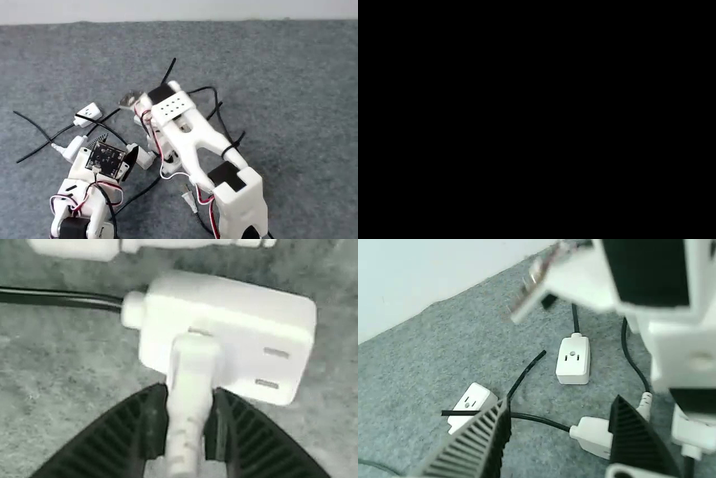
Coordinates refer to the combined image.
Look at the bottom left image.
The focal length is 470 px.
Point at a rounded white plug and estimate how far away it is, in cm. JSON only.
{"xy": [189, 363], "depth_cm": 12.8}
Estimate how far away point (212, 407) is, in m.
0.125
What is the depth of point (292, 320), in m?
0.133
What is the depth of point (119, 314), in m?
0.156
